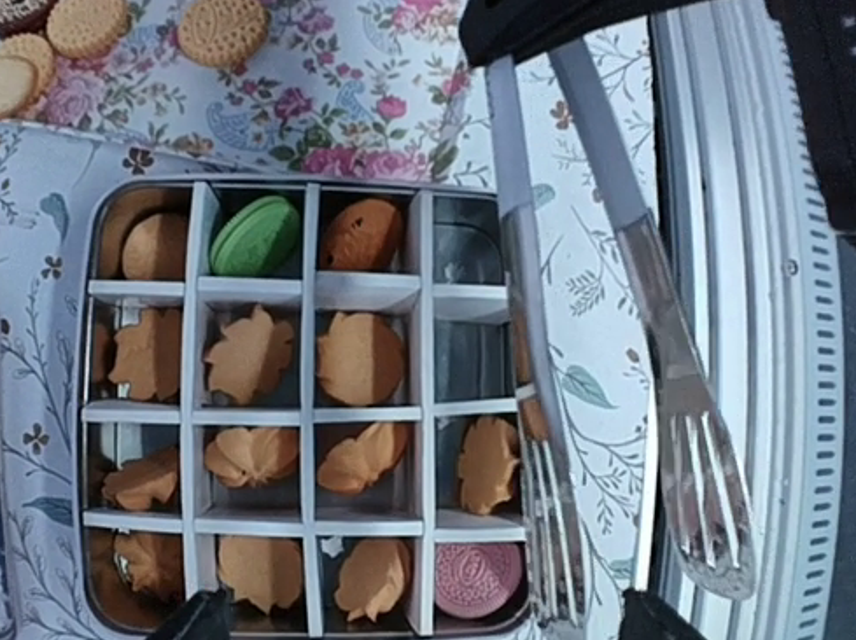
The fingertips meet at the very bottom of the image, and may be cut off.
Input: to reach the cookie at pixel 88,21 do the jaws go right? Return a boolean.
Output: false
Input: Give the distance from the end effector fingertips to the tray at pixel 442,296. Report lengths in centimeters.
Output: roughly 15 cm
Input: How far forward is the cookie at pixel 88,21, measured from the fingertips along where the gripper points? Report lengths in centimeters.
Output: roughly 24 cm
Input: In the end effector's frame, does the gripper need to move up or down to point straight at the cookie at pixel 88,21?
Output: up
